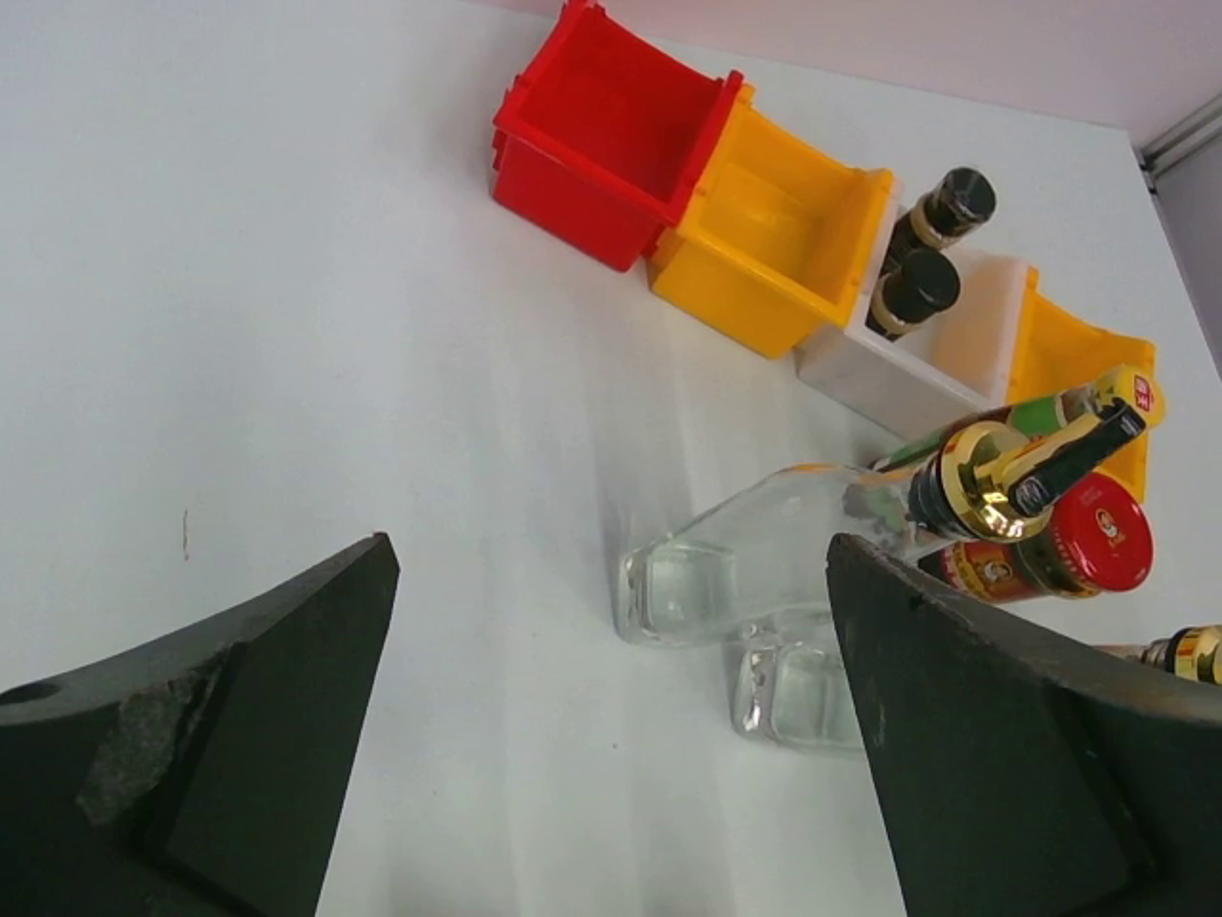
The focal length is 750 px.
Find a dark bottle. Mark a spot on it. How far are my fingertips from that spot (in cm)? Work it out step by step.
Where the fingertips would meet: at (608, 553), depth ≈ 14.9 cm
Dark bottle: at (923, 287), depth ≈ 44.8 cm
Forward = object depth − fingertip depth = 44.8 − 14.9 = 29.9 cm
Right of the fingertips ≈ 18.6 cm
Down from the fingertips ≈ -12.4 cm
Distance = √(forward² + right² + down²) = √(29.9² + 18.6² + (-12.4)²) = 37.3 cm
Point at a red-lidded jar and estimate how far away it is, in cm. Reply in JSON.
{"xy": [1093, 549], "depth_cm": 38.7}
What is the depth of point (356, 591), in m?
0.13
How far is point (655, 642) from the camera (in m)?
0.42
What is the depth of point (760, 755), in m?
0.43
